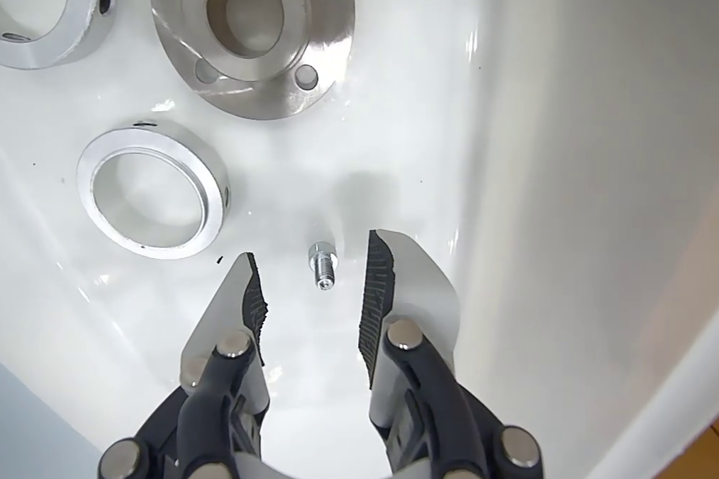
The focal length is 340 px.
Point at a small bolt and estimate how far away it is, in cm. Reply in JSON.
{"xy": [319, 266], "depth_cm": 13.9}
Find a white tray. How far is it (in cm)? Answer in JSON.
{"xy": [685, 387], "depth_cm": 5.6}
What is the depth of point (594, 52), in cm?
9.3
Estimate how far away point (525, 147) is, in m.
0.120
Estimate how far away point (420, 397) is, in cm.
7.3
